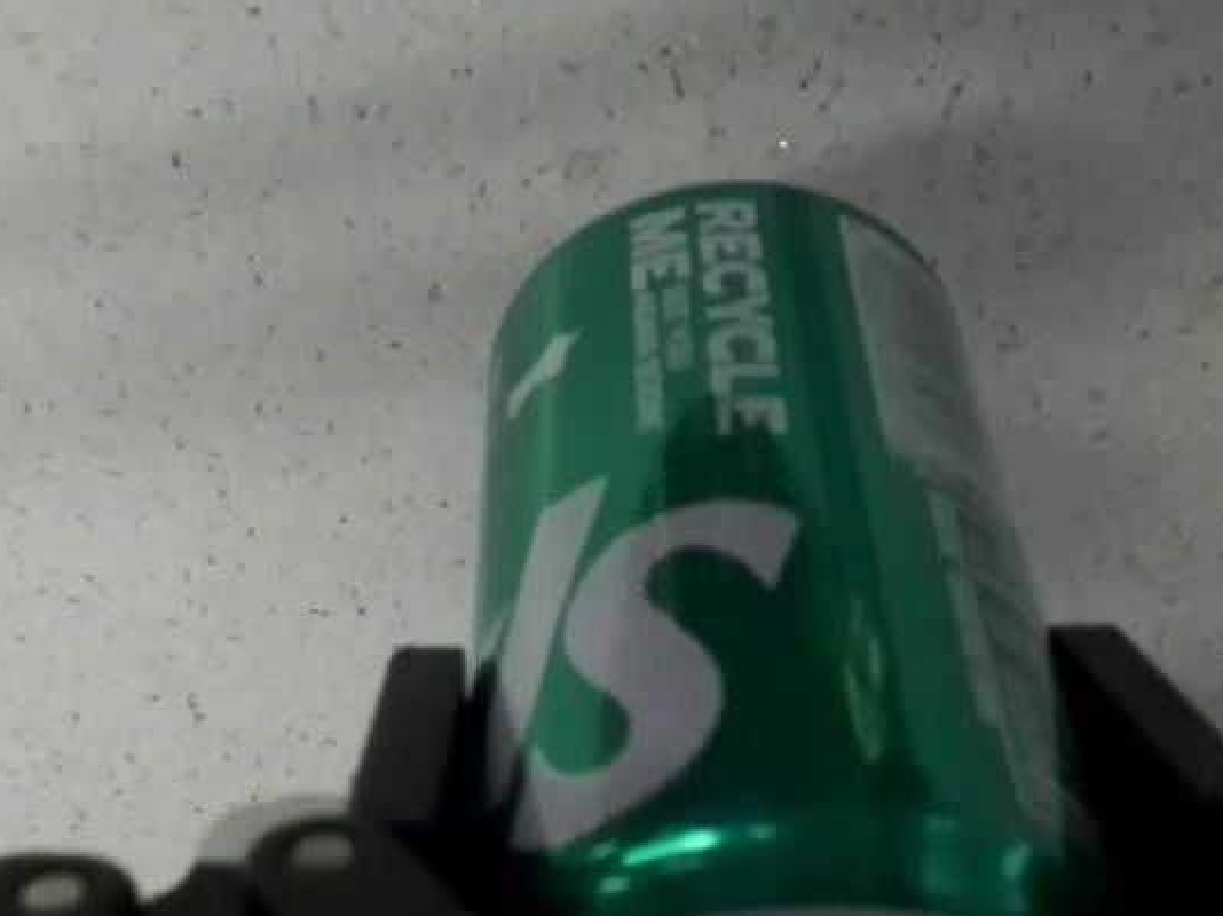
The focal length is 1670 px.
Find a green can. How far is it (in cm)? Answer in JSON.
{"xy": [768, 754], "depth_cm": 13.0}
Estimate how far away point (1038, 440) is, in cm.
35.2
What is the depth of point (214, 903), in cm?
12.3
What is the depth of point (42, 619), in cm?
39.8
